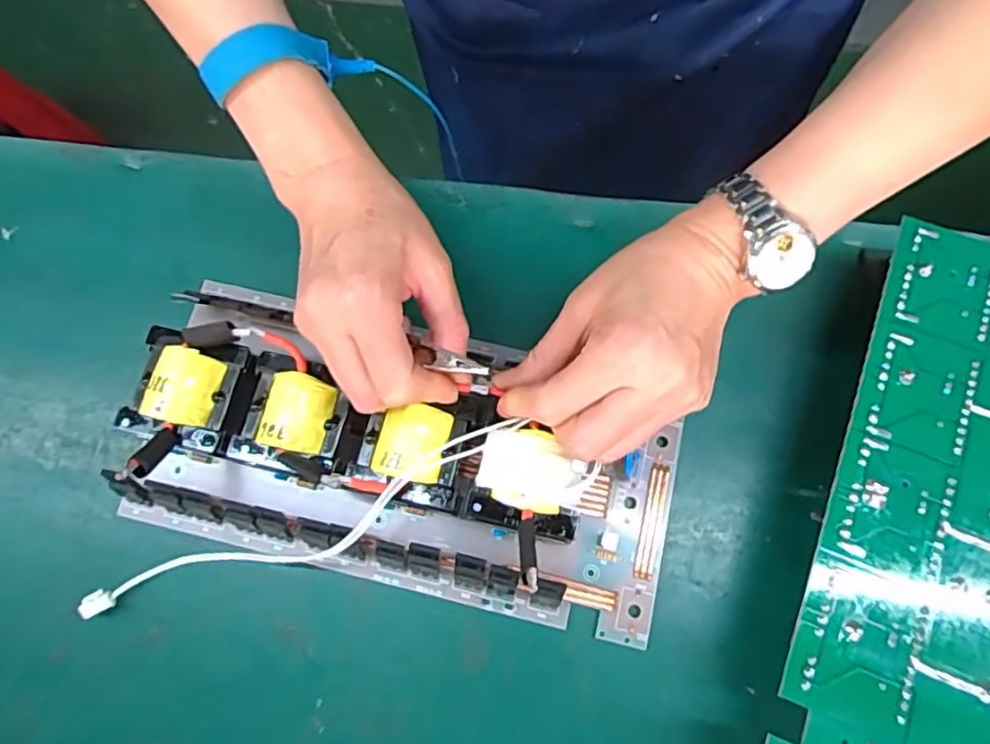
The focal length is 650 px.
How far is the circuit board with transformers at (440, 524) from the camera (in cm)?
33.1
